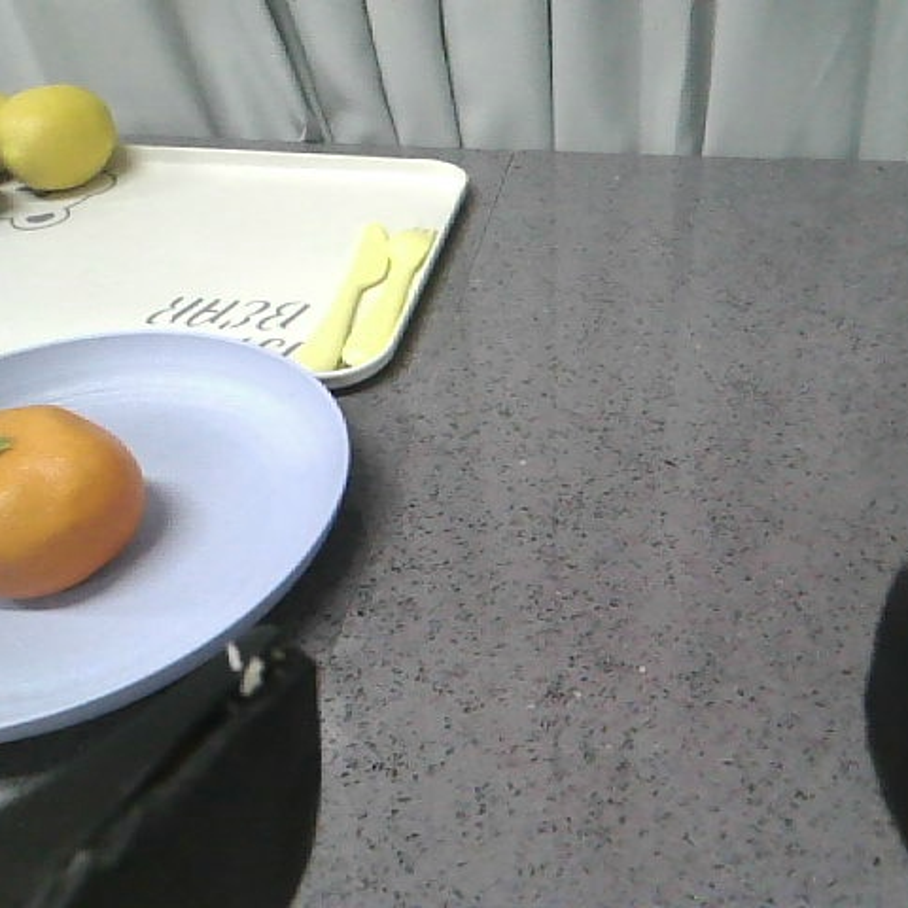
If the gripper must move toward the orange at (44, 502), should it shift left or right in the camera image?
Left.
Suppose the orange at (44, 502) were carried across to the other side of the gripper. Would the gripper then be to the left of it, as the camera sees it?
Yes.
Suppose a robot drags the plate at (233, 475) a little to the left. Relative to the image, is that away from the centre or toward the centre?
Away from the centre.
